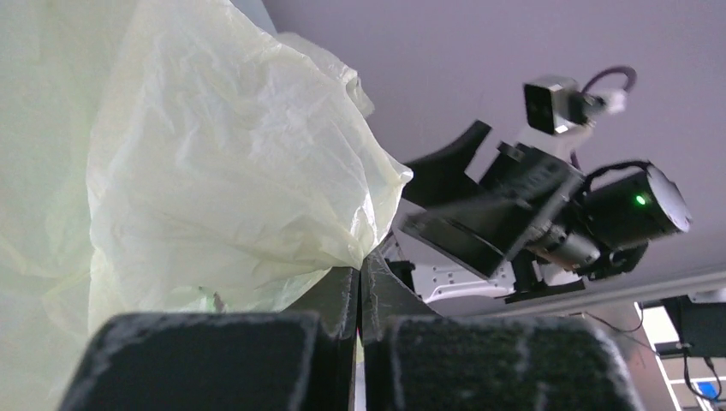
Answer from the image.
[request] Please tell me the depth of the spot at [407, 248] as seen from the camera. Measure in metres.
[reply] 0.860
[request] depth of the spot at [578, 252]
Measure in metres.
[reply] 0.327
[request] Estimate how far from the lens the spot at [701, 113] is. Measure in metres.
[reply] 0.581
